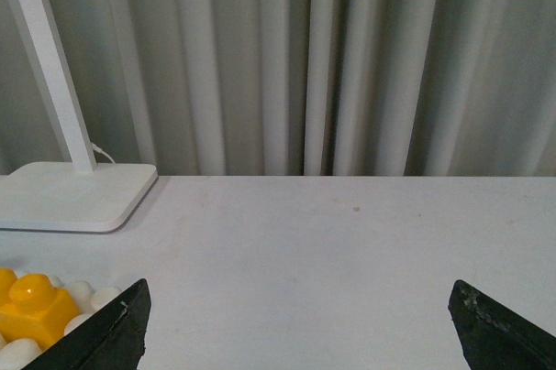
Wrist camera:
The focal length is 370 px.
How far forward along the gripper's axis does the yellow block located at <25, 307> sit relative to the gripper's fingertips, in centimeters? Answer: The approach depth from the fingertips to the yellow block located at <25, 307> is about 10.7 centimeters.
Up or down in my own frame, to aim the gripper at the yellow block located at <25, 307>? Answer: For pointing at the yellow block located at <25, 307>, the required vertical shift in the tool frame is down.
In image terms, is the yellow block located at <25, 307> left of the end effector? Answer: Yes.
